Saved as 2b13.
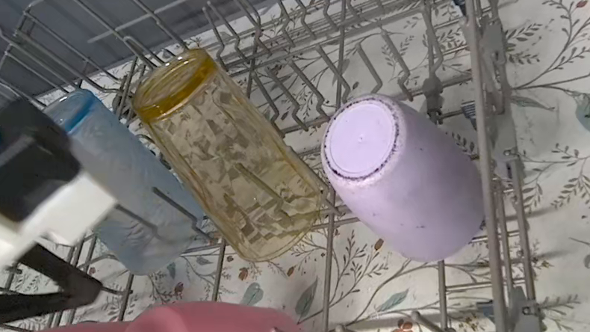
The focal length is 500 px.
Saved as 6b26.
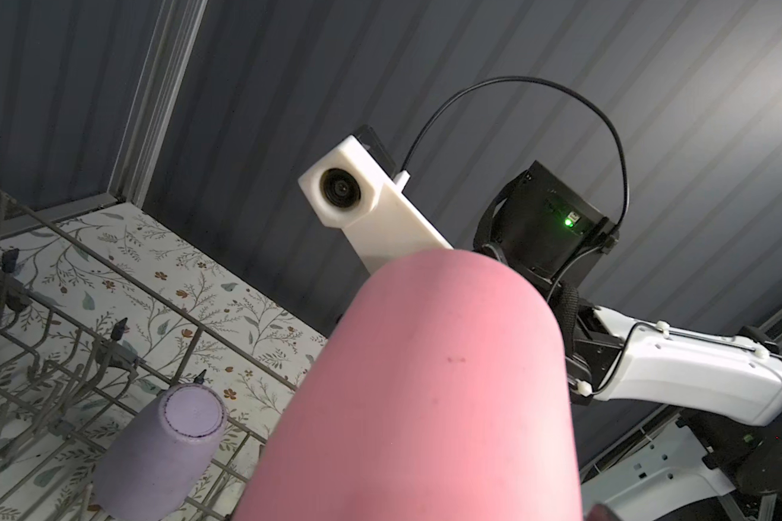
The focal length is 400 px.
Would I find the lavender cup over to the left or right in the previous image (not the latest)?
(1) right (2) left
(1)
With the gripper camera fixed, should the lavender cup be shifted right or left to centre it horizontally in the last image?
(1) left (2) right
(2)
